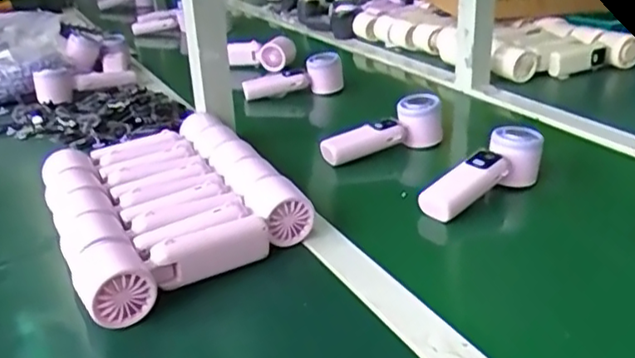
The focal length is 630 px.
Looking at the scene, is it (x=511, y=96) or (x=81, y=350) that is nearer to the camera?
(x=81, y=350)

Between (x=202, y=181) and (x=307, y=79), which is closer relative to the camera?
(x=202, y=181)

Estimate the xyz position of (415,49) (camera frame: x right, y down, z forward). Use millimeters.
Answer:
(187, -246, 1201)

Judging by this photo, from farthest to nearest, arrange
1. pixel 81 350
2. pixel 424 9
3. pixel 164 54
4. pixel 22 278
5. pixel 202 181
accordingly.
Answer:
1. pixel 164 54
2. pixel 424 9
3. pixel 202 181
4. pixel 22 278
5. pixel 81 350

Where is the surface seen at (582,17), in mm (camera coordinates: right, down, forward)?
(497, -302, 1184)

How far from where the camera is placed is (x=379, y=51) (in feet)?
4.147

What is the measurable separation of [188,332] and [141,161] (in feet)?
0.805

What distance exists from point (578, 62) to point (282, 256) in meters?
0.690

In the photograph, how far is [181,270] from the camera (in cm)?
53.5

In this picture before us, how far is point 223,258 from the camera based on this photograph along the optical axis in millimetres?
558

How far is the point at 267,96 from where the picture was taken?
996 mm

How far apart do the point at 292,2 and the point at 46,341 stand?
119.5 centimetres

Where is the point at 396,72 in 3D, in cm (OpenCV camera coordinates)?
(15.4, -20.5, 122.3)

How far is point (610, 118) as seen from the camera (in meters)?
1.103

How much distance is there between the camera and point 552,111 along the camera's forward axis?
38.63 inches

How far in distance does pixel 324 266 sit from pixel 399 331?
13.0cm

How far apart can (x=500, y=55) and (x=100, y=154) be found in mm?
648

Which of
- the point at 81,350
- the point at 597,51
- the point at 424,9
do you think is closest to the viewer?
the point at 81,350

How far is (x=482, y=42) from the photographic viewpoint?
97.2 cm

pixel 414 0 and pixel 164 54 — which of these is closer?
pixel 414 0

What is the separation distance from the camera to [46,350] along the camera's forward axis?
1.660 ft

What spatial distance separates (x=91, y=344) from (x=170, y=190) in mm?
176

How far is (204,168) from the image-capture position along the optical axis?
0.669 meters
